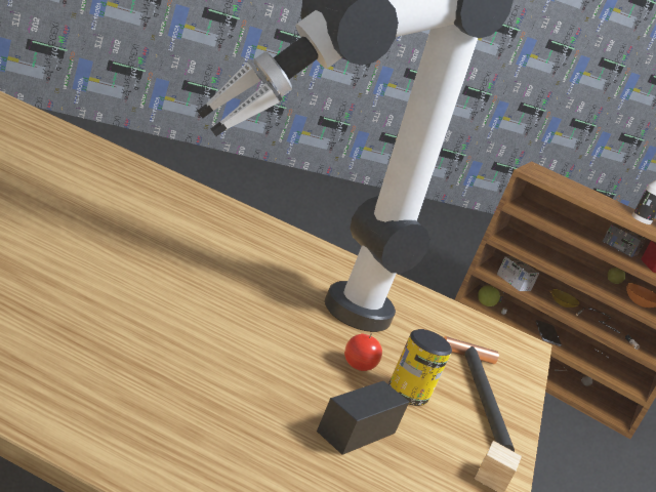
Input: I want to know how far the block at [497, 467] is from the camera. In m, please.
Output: ~1.23 meters.
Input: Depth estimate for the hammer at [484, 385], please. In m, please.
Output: ~1.48 meters.
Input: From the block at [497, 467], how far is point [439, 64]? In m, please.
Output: ~0.65 meters.
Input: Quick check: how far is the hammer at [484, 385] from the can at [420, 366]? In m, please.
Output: ~0.19 meters.
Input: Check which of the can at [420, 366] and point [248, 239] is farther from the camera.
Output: Point [248, 239].
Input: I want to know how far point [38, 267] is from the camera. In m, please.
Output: ~1.37 meters.
